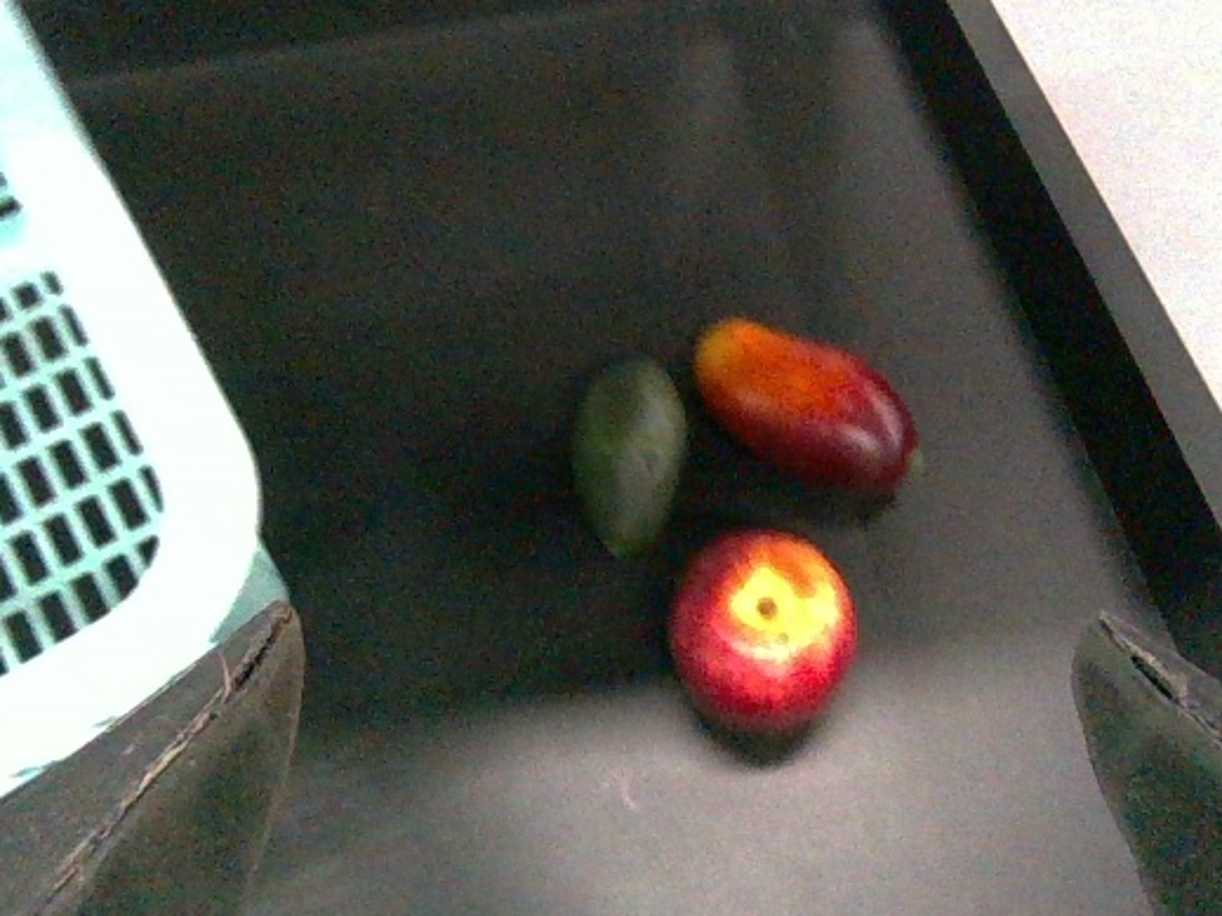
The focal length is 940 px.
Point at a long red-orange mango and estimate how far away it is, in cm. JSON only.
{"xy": [808, 401], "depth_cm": 44.5}
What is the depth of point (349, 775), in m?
0.41
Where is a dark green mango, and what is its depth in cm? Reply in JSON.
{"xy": [627, 450], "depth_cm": 44.0}
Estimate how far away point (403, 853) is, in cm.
39.5
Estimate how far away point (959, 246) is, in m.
0.56
